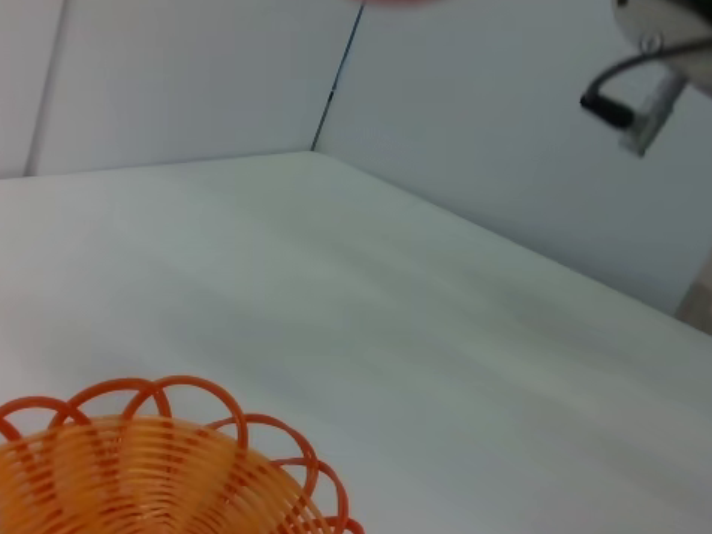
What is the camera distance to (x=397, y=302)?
2.017ft

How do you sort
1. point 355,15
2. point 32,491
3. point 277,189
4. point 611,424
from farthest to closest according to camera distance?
point 355,15 → point 277,189 → point 611,424 → point 32,491

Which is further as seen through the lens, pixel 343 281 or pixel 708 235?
pixel 708 235

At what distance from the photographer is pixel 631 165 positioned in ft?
2.71

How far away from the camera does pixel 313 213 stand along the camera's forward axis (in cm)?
73.2

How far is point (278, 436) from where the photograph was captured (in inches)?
16.12

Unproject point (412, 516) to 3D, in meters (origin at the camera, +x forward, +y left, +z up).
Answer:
(0.389, -0.024, -0.107)

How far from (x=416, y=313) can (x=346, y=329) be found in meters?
0.08

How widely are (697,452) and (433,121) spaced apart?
42.7cm

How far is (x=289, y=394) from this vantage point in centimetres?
44.8

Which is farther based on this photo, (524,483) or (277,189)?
(277,189)

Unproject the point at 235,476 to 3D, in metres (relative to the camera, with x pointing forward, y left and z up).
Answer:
(0.330, 0.044, -0.077)

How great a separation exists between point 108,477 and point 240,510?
4.8 centimetres

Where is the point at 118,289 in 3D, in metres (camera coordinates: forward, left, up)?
(0.487, 0.128, -0.012)

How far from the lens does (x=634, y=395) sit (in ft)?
2.01

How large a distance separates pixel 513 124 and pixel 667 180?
0.471 feet

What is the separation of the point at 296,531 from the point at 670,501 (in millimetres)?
257

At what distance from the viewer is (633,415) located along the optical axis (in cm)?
58.0

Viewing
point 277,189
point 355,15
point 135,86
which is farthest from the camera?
point 355,15

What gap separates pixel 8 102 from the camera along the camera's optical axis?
54.6 centimetres

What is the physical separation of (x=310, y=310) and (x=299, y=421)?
134 millimetres

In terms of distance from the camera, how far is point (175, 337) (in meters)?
0.46

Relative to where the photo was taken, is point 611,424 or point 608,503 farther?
point 611,424
